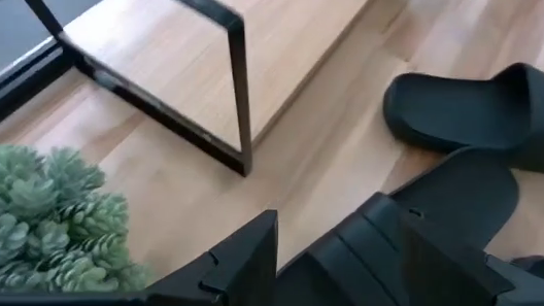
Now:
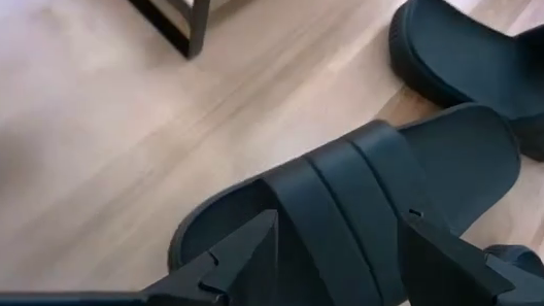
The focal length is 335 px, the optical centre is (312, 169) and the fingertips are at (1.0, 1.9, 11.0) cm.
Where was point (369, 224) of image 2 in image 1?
[387, 270]
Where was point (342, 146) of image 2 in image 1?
[356, 218]
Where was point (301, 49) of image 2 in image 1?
[320, 144]
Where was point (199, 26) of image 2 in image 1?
[247, 154]
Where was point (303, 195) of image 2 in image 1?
[337, 259]
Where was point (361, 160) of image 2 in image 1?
[370, 226]
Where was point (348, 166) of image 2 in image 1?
[363, 232]
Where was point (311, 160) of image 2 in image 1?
[337, 232]
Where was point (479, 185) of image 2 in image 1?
[483, 214]
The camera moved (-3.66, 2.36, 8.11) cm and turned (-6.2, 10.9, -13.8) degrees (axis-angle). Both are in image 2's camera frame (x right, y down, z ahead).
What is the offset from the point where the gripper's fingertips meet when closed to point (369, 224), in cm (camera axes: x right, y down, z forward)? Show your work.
In image 1: (387, 270)
Lens distortion: small
With the camera's turn undone = (387, 270) rotated by (6.2, -10.9, 13.8) degrees = (301, 237)
Disparity in x = 301 - 369 = -68 px
Pixels from centre = 301 - 312 = -11 px
Depth = (focal length × move right - pixels from centre × move ahead) / disparity = (335 × (-3.66) - (-11) × 8.11) / (-68) = (-1226.1 - (-89.21)) / (-68) = -1136.89 / (-68) = 16.7 cm
Right of the camera = (x - centre x) × depth / focal length = (369 - 312) × 16.7 / 335 = 2.8 cm
Down from the camera = (y - centre y) × depth / focal length = (224 - 169) × 16.7 / 335 = 2.7 cm
Offset = (right, down, depth) - fingertips = (2.8, 2.7, 16.7) - (1.0, 1.9, 11.0) = (1.8, 0.8, 5.7) cm
If I closed now, would that point be between the fingertips? no
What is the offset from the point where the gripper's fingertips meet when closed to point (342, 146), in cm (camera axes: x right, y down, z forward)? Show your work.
In image 1: (356, 218)
Lens distortion: small
With the camera's turn undone = (356, 218) rotated by (6.2, -10.9, 13.8) degrees = (284, 183)
Disparity in x = 284 - 342 = -58 px
Pixels from centre = 284 - 312 = -28 px
Depth = (focal length × move right - pixels from centre × move ahead) / disparity = (335 × (-3.66) - (-28) × 8.11) / (-58) = (-1226.1 - (-227.08)) / (-58) = -999.02 / (-58) = 17.2 cm
Right of the camera = (x - centre x) × depth / focal length = (342 - 312) × 17.2 / 335 = 1.5 cm
Down from the camera = (y - centre y) × depth / focal length = (146 - 169) × 17.2 / 335 = -1.2 cm
Offset = (right, down, depth) - fingertips = (1.5, -1.2, 17.2) - (1.0, 1.9, 11.0) = (0.5, -3.1, 6.2) cm
If I closed now, would that point be between the fingertips? no
